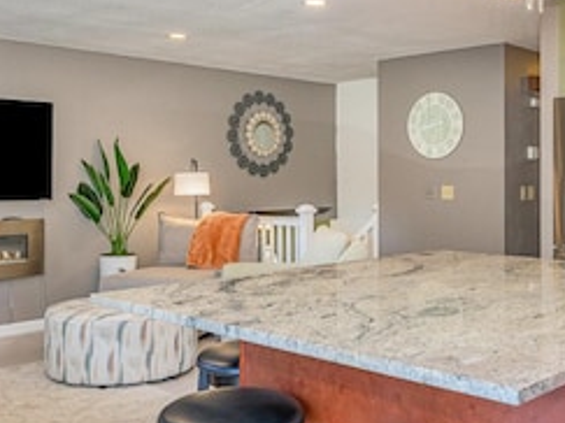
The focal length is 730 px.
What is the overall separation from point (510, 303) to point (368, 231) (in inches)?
131

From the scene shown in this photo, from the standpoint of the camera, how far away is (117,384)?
4600 millimetres

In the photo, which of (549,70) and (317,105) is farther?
(317,105)

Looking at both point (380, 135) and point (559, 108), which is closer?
point (559, 108)

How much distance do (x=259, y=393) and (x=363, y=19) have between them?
352 cm

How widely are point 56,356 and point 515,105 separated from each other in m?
4.15

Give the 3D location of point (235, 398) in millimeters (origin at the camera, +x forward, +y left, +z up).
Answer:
(2167, 125, -536)

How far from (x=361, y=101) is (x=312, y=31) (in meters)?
3.03

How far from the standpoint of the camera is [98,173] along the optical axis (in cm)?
662

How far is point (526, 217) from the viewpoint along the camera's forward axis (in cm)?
643

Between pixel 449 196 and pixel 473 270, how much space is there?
12.4 ft

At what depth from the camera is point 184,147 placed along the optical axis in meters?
7.22

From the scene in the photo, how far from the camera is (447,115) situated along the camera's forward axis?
6.53 meters

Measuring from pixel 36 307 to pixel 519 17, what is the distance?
449 centimetres

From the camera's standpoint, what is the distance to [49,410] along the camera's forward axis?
421 cm

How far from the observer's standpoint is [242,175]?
775cm

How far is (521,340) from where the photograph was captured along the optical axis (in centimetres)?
169

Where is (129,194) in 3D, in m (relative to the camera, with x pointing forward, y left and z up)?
(6.69, 1.34, 0.17)

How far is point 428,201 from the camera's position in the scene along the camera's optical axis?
679 cm

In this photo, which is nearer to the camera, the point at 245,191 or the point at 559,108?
the point at 559,108

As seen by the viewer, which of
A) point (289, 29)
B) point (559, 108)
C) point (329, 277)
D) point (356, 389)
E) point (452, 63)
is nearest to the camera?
point (356, 389)

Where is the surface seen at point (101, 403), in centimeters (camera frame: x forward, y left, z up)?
(432, 100, -107)

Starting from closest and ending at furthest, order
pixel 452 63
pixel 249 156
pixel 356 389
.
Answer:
pixel 356 389, pixel 452 63, pixel 249 156
